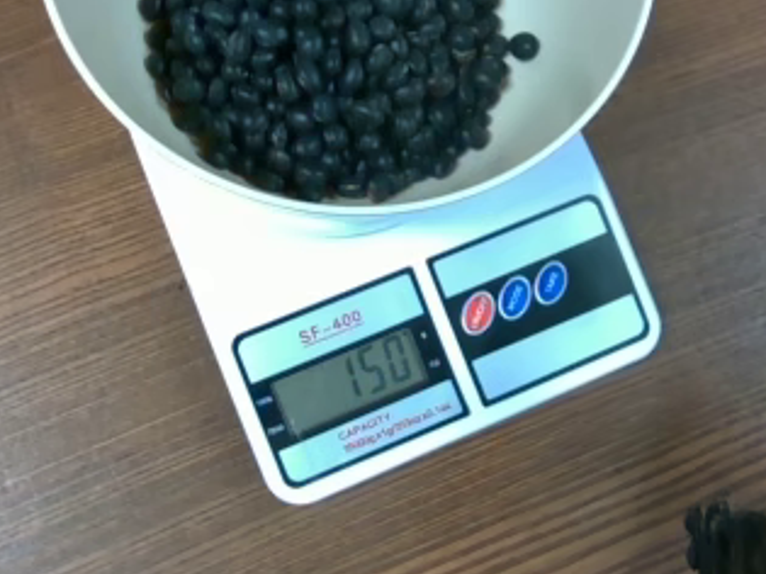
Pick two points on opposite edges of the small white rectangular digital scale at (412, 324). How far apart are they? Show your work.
Actual size ≈ 15.0 cm
Edges: (208, 328), (599, 172)
Apparent size = √((599 − 208)² + (328 − 172)²) = 421 px
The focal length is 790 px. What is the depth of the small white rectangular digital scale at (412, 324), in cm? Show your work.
Distance from the camera = focal length × actual size / apparent size = 790 × 15.0 / 421 = 28.1 cm
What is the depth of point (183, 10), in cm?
25.1
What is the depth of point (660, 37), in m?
0.324
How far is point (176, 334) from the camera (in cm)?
28.9
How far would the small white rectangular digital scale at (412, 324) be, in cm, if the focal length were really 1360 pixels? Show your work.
Distance from the camera = focal length × actual size / apparent size = 1360 × 15.0 / 421 = 48.5 cm
